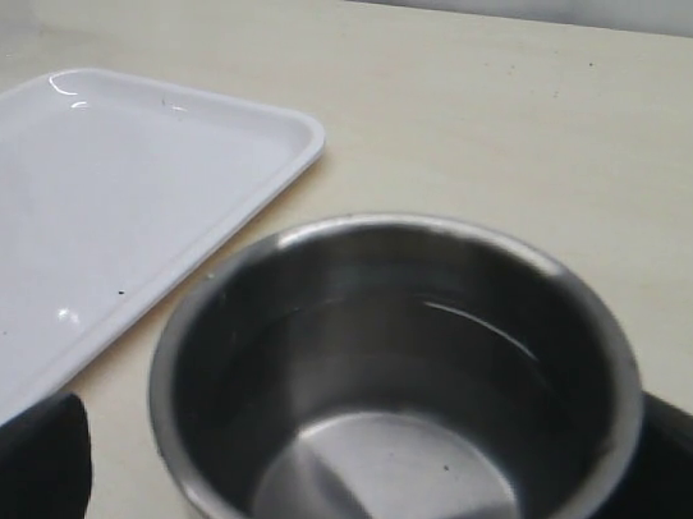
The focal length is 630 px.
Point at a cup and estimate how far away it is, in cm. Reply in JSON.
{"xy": [395, 399], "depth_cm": 14.1}
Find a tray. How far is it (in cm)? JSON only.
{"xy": [60, 205], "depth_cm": 28.7}
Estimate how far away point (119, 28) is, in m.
0.469
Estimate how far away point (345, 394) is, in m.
0.140
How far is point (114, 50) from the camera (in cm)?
43.7
